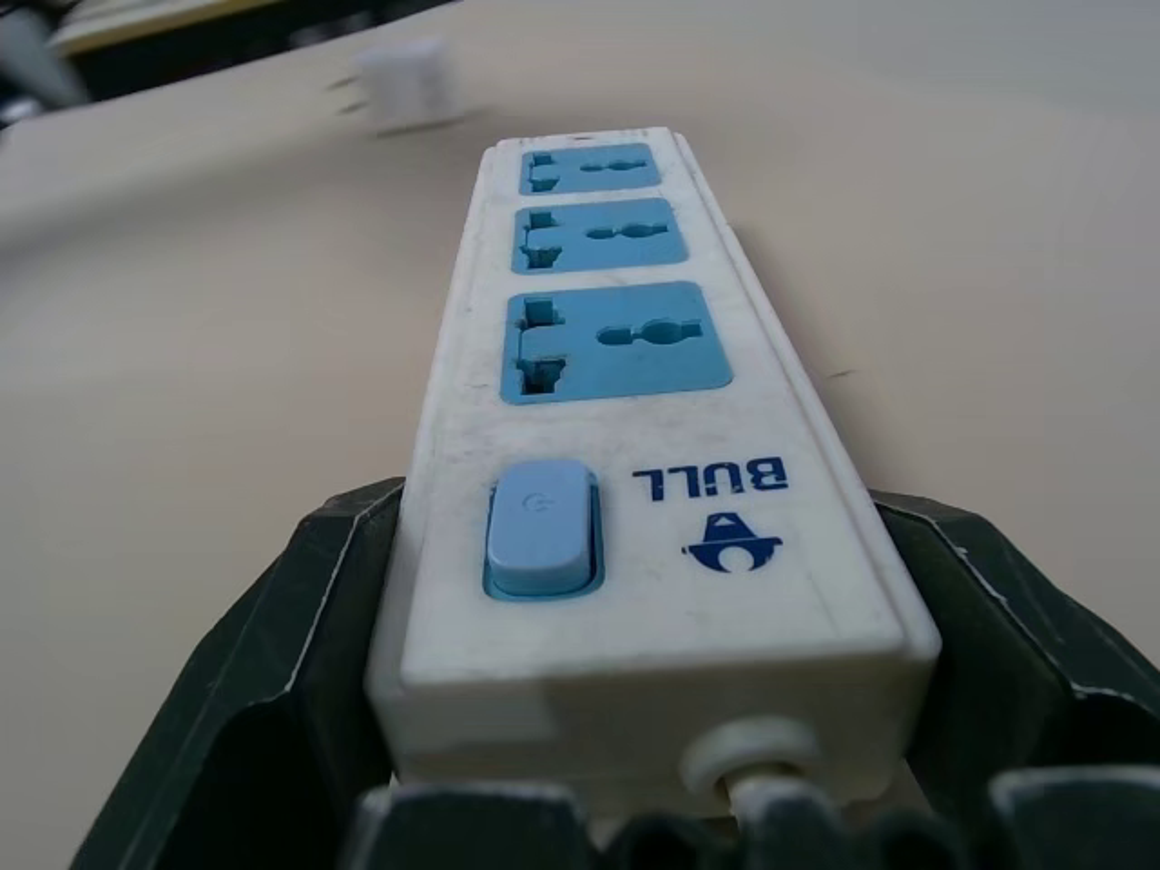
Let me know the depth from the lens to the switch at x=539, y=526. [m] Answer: Estimated at 0.073 m.
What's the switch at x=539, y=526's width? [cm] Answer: Somewhere near 1.2 cm.
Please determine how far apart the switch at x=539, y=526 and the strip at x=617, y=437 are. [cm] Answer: 1.9 cm or so.
